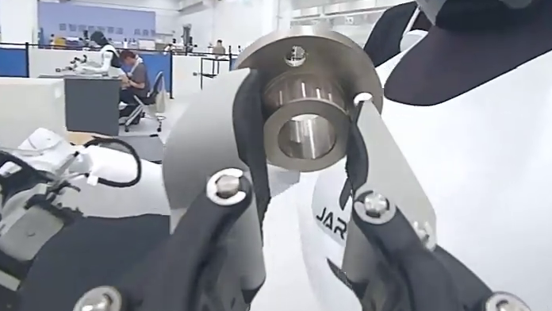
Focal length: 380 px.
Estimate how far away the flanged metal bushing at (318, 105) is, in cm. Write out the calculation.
True size ≈ 5.0 cm
Edges: (293, 27), (337, 161)
Apparent size = √((337 - 293)² + (161 - 27)²) = 141 px
Depth = focal length × true size / apparent size = 380 × 5.0 / 141 = 13.5 cm
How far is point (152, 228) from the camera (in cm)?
121.5
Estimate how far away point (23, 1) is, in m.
6.380
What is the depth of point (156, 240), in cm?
123.1
